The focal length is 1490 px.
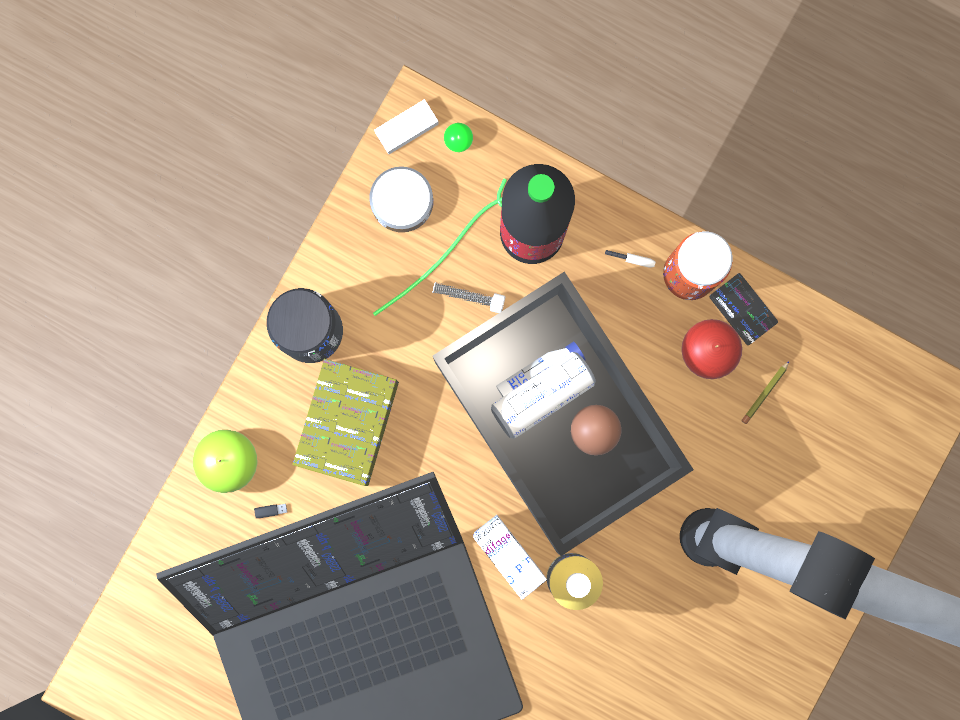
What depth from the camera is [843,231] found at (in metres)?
2.806

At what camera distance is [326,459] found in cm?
193.5

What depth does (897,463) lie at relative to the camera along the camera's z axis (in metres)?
1.994

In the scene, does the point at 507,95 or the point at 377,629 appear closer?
the point at 377,629

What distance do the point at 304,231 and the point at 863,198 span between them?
1.058 metres

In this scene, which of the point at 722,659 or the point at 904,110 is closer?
the point at 722,659

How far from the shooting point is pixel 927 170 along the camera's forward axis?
281.5 cm

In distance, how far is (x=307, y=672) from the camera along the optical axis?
77.21 inches

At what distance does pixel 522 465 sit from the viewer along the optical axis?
1.992 meters

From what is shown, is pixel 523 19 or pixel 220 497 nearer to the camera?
pixel 220 497

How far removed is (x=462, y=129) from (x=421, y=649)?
694mm

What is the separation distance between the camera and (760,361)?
200.5 cm

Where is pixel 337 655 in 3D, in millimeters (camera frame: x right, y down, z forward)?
(-188, 390, 1962)

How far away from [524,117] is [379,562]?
116.4cm

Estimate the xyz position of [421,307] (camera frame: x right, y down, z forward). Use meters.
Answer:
(-0.079, -0.071, 2.012)

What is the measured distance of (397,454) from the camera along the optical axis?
199.6 centimetres

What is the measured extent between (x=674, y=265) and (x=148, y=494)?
1283mm
